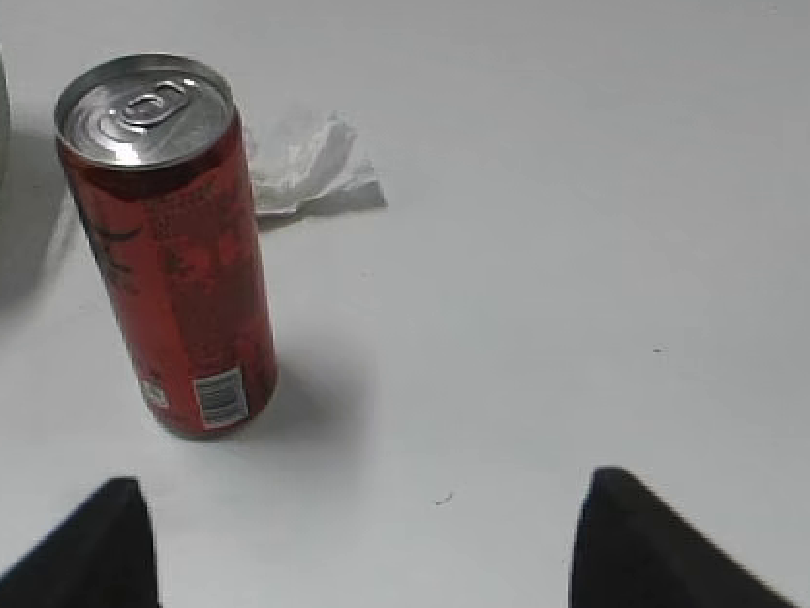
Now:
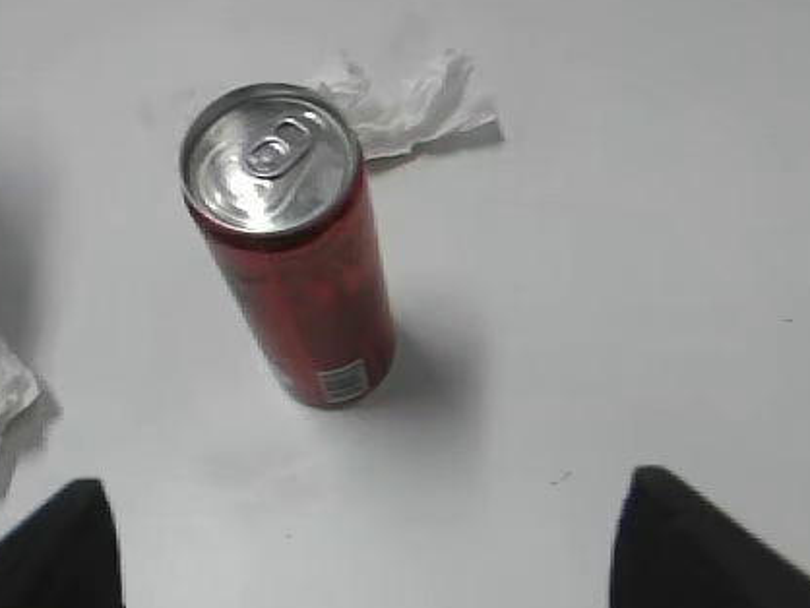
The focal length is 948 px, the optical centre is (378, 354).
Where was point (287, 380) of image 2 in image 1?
[160, 399]
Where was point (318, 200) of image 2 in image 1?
[193, 144]
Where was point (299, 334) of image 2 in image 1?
[173, 319]
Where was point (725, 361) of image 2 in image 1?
[602, 388]
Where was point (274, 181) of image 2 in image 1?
[149, 128]
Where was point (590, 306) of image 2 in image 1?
[470, 343]
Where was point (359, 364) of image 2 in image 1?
[237, 376]
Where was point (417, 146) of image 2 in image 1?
[303, 205]
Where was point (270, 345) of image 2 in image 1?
[143, 344]
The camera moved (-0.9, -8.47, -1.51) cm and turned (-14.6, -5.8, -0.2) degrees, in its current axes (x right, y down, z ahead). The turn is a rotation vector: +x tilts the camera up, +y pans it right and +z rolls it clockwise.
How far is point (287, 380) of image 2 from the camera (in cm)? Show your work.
Same point in image 1: (160, 399)
Lens distortion: small
Without the rotation = (160, 399) rotated by (14.6, 5.8, 0.2) degrees = (256, 155)
Disparity in y = 155 - 380 = -225 px
Pixels from centre = 155 - 354 = -199 px
Depth = (focal length × move down - pixels from centre × move ahead) / disparity = (948 × (-8.47) - (-199) × (-1.51)) / (-225) = (-8029.56 - 300.49) / (-225) = -8330.05 / (-225) = 37.0 cm
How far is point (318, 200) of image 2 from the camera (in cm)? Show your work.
Same point in image 1: (193, 144)
Lens distortion: small
Without the rotation = (193, 144) rotated by (14.6, 5.8, 0.2) degrees = (280, -126)
Disparity in y = -126 - 200 = -326 px
Pixels from centre = -126 - 354 = -480 px
Depth = (focal length × move down - pixels from centre × move ahead) / disparity = (948 × (-8.47) - (-480) × (-1.51)) / (-326) = (-8029.56 - 724.8) / (-326) = -8754.36 / (-326) = 26.9 cm
